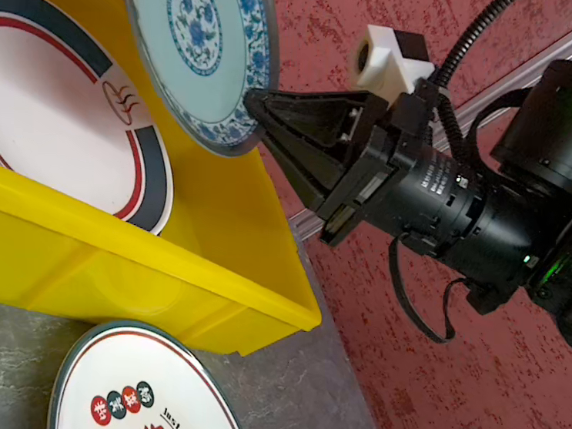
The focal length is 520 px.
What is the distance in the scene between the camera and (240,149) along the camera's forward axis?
354 mm

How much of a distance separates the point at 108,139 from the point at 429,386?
0.652m

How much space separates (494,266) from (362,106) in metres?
0.124

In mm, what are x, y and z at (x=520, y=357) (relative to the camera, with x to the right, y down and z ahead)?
(323, 196, 802)

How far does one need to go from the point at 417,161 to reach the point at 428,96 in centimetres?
3.4

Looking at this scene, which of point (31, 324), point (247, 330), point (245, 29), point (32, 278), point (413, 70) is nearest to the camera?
point (32, 278)

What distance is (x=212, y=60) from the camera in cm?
34.0

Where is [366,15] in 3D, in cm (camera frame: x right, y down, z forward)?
(8.4, -20.9, 67.4)

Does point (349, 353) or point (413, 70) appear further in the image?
point (349, 353)

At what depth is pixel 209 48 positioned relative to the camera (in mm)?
339

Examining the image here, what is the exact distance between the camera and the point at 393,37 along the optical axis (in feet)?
1.340

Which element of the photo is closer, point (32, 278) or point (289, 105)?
point (32, 278)

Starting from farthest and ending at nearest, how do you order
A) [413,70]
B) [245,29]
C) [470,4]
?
1. [470,4]
2. [413,70]
3. [245,29]

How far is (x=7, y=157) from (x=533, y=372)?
75.1 cm

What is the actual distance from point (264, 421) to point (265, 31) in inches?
12.78

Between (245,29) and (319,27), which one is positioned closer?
(245,29)

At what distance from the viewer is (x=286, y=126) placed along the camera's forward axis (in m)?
0.348

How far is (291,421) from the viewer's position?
54.2 cm

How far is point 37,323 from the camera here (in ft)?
0.996

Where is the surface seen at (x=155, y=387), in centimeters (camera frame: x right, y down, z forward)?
(-9.8, 12.0, 36.5)

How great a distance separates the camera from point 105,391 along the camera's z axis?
316 mm

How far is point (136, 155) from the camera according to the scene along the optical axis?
1.289 feet

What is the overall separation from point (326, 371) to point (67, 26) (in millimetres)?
513
